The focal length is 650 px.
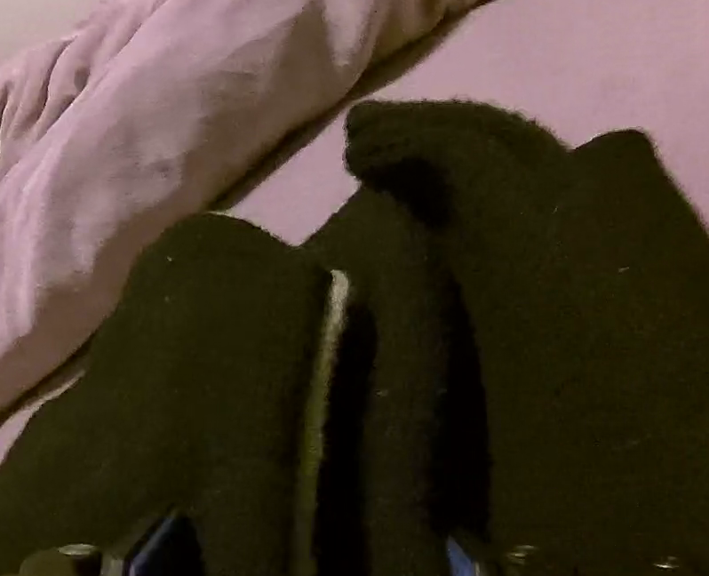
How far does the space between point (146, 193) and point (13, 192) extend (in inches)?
4.93

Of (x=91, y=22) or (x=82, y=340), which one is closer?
(x=82, y=340)

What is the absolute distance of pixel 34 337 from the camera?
424 millimetres

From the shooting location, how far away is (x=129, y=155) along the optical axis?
0.40 meters

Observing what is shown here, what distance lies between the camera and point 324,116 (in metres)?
0.41

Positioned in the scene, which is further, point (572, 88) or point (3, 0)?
point (3, 0)

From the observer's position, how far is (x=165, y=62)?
0.39m

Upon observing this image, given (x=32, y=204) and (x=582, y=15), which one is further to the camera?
(x=32, y=204)

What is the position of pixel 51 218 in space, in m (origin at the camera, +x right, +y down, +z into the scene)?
(-0.200, -0.051, 0.410)

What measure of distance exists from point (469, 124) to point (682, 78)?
111 mm

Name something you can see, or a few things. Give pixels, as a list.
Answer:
- black garment (378, 387)

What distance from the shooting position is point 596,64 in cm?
26.8

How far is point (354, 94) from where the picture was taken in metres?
0.40

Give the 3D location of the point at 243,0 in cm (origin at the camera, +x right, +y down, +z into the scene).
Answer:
(-6.4, -17.9, 37.9)

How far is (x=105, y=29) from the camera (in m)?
0.73

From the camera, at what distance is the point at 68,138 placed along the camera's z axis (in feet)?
1.34

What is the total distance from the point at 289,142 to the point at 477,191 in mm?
272

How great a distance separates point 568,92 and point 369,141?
4.76 inches
